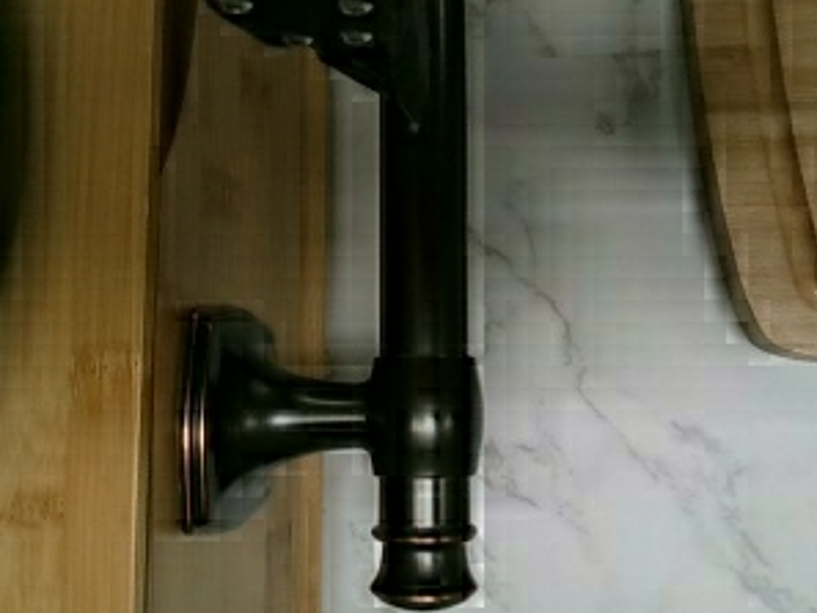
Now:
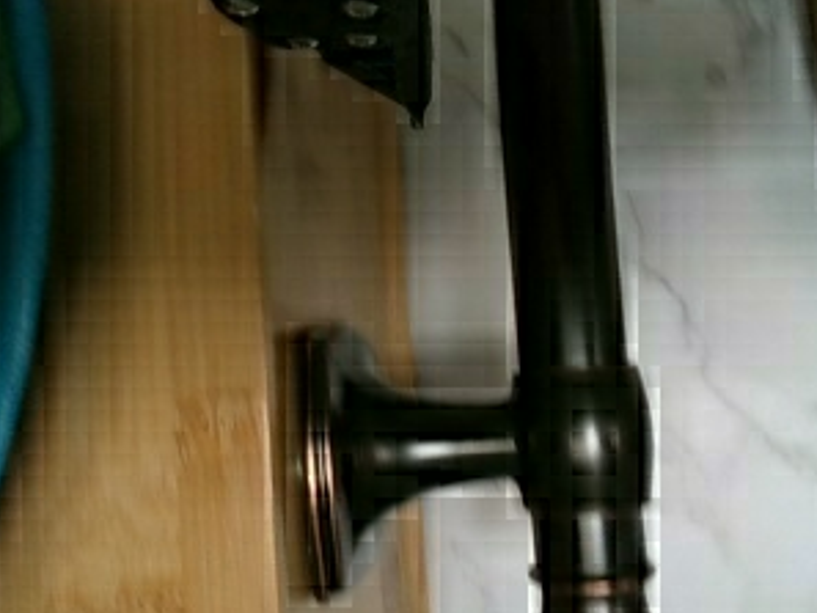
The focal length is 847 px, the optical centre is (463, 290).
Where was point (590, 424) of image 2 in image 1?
[427, 402]
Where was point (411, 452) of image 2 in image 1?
[277, 416]
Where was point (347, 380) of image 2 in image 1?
[230, 353]
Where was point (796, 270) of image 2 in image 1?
[665, 303]
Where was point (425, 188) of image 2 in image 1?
[350, 209]
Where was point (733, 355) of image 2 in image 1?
[606, 374]
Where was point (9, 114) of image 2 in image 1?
out of view
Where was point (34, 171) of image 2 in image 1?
out of view
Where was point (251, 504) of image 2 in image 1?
[123, 434]
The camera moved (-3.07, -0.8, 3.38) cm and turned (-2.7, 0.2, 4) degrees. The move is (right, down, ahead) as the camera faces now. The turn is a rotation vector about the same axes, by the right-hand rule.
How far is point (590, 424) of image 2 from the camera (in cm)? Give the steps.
Match in image 1: (427, 402)
Lens distortion: small
Without the rotation = (427, 402) rotated by (2.7, -0.2, -4) degrees = (431, 364)
Parallax in x = 431 − 590 = -159 px
Pixels from centre = 431 − 463 = -32 px
Depth = (focal length × move right − pixels from centre × move ahead) ÷ parallax = (847 × (-3.07) − (-32) × 3.38) ÷ (-159) = (-2600.29 − (-108.16)) ÷ (-159) = -2492.13 ÷ (-159) = 15.7 cm
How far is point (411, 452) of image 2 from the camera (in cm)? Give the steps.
Match in image 1: (277, 416)
Lens distortion: small
Without the rotation = (277, 416) rotated by (2.7, -0.2, -4) degrees = (283, 388)
Parallax in x = 283 − 411 = -128 px
Pixels from centre = 283 − 463 = -180 px
Depth = (focal length × move right − pixels from centre × move ahead) ÷ parallax = (847 × (-3.07) − (-180) × 3.38) ÷ (-128) = (-2600.29 − (-608.4)) ÷ (-128) = -1991.89 ÷ (-128) = 15.6 cm
